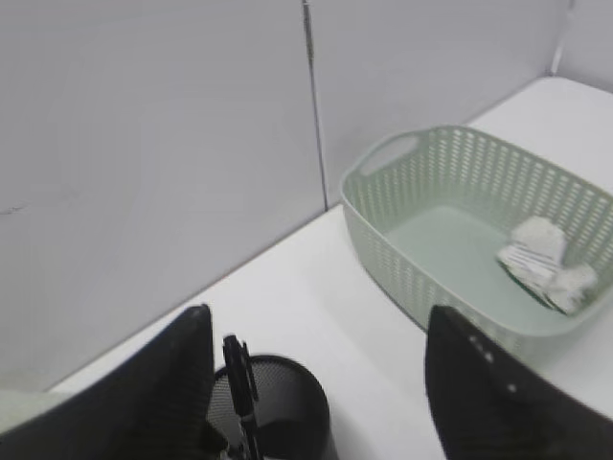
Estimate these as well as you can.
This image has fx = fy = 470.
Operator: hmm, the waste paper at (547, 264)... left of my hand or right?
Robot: right
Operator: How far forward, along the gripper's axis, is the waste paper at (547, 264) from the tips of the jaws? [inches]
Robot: 9.9in
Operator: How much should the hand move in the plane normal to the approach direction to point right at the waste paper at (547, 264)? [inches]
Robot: 7.6in to the right, 4.1in down
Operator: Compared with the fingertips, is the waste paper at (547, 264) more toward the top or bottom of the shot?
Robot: top
